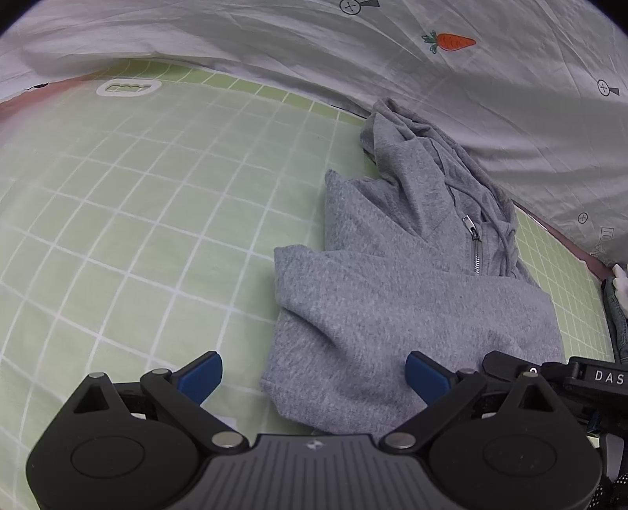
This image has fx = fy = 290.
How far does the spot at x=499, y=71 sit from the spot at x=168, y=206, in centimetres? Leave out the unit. 45.3
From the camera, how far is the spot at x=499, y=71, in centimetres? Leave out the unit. 26.6
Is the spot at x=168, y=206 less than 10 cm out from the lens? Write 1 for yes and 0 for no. 0
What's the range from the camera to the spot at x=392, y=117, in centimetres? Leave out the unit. 30.0
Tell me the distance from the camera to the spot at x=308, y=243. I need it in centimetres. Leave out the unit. 22.8
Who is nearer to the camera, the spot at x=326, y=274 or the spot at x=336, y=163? spot at x=326, y=274
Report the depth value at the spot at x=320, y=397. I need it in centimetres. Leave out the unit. 14.2
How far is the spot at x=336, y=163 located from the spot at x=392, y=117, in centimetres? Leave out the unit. 10.1
